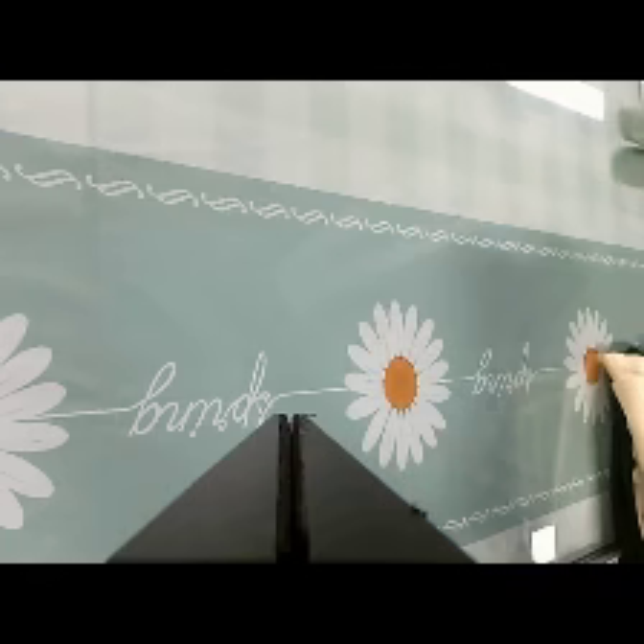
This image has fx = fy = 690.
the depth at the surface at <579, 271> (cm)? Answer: About 70.7 centimeters
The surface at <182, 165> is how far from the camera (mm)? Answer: About 386 millimeters
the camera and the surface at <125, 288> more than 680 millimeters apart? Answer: No
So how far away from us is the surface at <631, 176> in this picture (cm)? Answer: About 80.8 centimeters
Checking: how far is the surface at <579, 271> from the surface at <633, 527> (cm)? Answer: About 27.9 centimeters
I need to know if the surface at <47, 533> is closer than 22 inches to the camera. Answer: Yes
